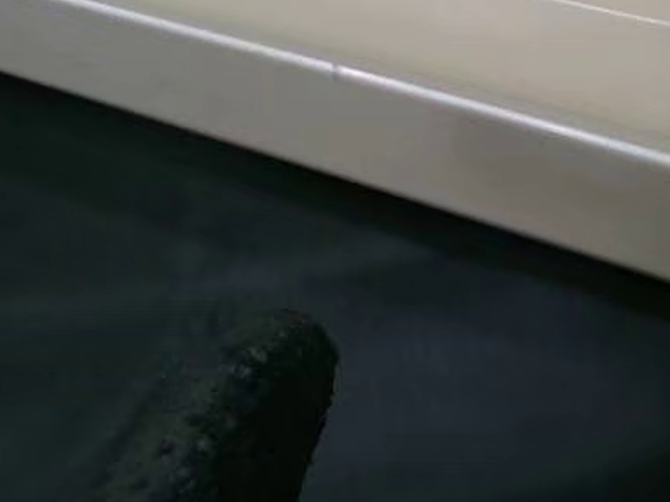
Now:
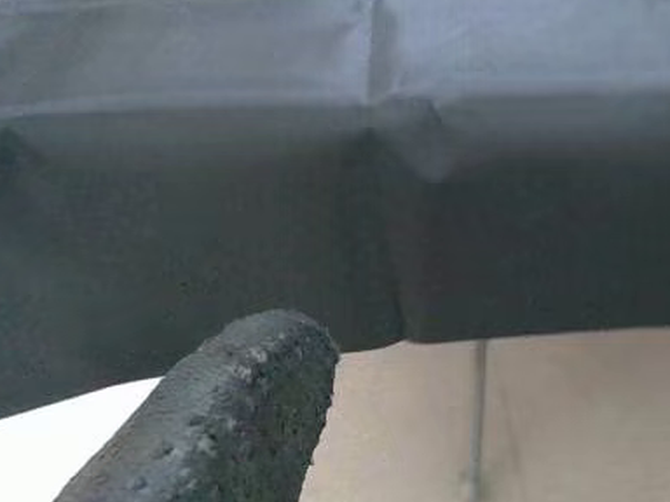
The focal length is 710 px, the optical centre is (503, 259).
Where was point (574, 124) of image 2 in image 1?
out of view
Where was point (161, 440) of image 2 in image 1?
on the gripper
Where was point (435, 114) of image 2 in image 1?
out of view
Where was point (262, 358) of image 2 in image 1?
on the gripper
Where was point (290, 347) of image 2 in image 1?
on the gripper
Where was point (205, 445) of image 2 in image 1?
on the gripper
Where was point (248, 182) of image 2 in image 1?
out of view
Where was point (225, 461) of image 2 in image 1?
on the gripper
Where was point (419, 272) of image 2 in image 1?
out of view
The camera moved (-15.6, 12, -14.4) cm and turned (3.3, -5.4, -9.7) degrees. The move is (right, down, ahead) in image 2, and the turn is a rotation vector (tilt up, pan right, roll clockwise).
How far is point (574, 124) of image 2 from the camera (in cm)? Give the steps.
In image 1: out of view, so can't triangulate
Depth ≈ 27.9 cm
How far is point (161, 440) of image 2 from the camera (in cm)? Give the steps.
In image 1: it moves with the camera, so can't triangulate
Depth ≈ 6.5 cm
